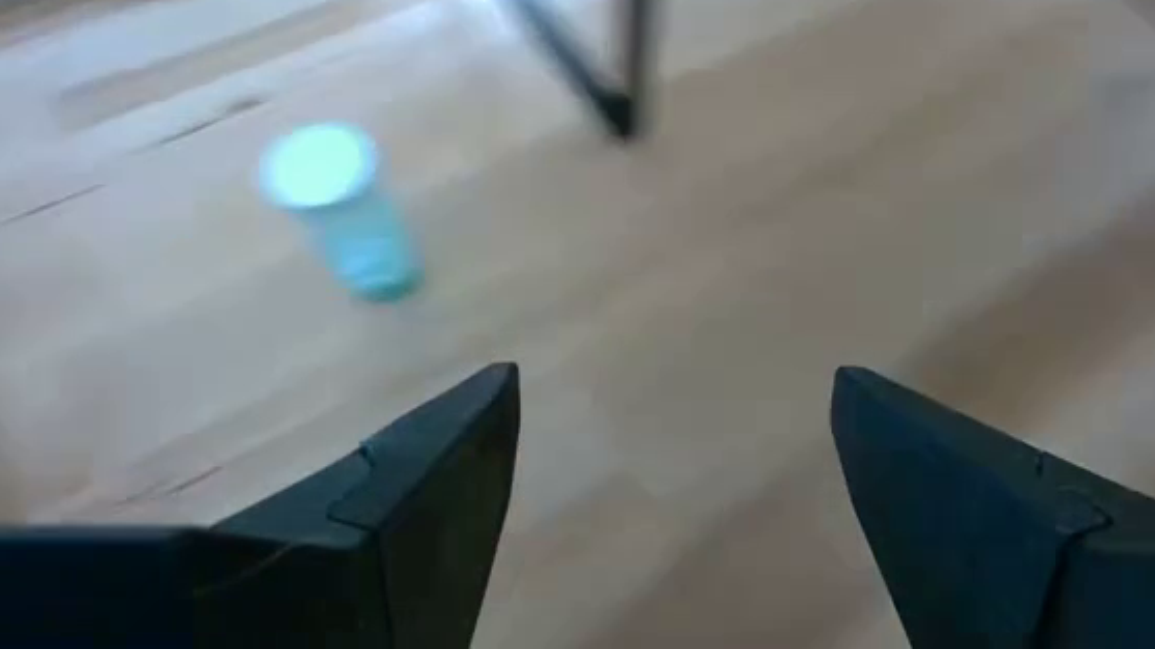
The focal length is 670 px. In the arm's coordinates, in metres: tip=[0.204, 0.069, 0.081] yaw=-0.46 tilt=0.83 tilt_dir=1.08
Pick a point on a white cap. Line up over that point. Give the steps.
White cap: pixel (318, 164)
Going straight down, the gripper lands at: (650, 508)
Offset right in the image ≈ -0.092 m
Offset up in the image ≈ 0.078 m
Image right, in the arm's axes = (cos(yaw), sin(yaw)) = (cos(-0.46), sin(-0.46)) = (0.896, -0.444)
Image up, in the arm's axes = (-sin(yaw), cos(yaw)) = (0.444, 0.896)
Move = offset right * image right + offset up * image up = -0.092 * (0.896, -0.444) + 0.078 * (0.444, 0.896) = (-0.048, 0.111) m
Target = tip + move = (0.204, 0.069) + (-0.048, 0.111) = (0.156, 0.180) m
Length of the move = sqrt((-0.048)^2 + 0.111^2) = 0.121 m
Lined up before moving (within 0.02 m)? 0.121 >= 0.02, so no
